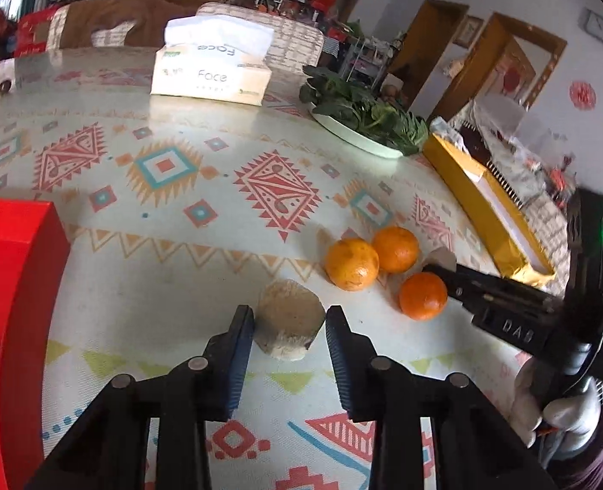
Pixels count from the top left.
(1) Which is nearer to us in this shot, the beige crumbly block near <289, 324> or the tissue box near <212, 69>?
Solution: beige crumbly block
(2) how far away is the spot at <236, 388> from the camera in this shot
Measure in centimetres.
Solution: 7.7
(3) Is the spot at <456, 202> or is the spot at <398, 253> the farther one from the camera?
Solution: spot at <456, 202>
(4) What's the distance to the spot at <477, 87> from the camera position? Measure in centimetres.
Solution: 195.2
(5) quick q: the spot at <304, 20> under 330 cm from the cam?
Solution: yes
